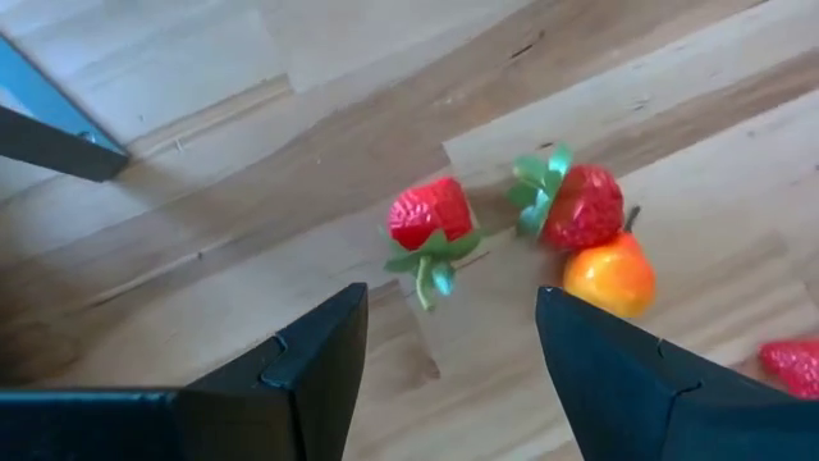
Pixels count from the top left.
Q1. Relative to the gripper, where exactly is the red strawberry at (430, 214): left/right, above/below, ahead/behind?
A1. 4 millimeters left; 13 millimeters up; 41 millimeters forward

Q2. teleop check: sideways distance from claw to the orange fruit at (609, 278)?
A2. 58 millimeters right

